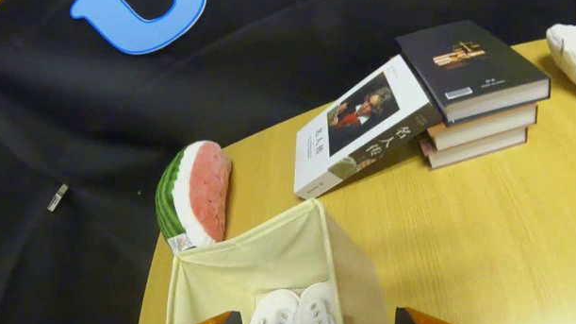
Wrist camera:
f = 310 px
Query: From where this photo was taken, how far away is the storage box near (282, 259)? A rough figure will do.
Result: Around 0.33 m.
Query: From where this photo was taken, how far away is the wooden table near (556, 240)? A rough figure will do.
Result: Around 0.25 m.
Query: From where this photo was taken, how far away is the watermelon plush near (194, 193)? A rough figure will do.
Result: Around 0.56 m.
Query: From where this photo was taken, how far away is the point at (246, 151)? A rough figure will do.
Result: Around 0.75 m.
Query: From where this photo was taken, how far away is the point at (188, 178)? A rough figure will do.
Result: Around 0.57 m.
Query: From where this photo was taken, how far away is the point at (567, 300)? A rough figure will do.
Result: Around 0.20 m.
